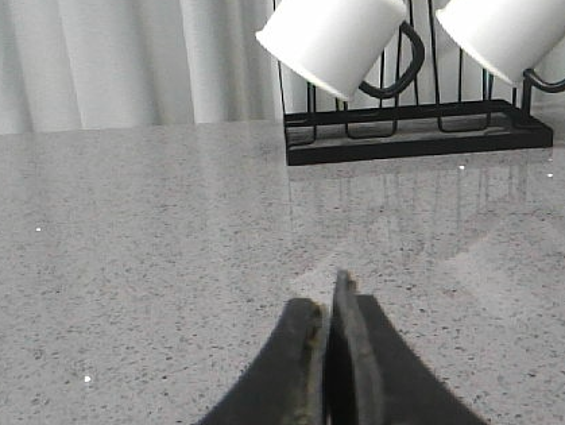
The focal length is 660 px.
depth to the surface at column 39, row 60:
70.6 cm
depth of the surface at column 171, row 263:
39.5 cm
the surface at column 285, row 281 range from camera:
36.2 cm
the surface at column 488, row 172 depth from viewpoint:
50.4 cm
